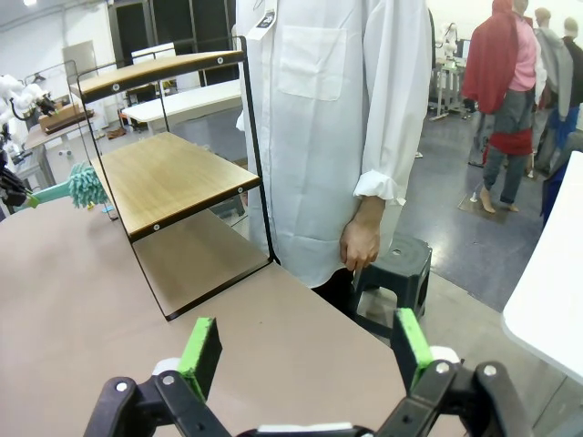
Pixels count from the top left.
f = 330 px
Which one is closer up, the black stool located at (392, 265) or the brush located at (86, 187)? the brush
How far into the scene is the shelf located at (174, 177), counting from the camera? 0.498 m
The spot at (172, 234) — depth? 0.659 m
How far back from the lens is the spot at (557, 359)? 0.329 m
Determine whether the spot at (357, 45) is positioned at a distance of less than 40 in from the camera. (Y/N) Y
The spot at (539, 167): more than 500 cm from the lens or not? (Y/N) N
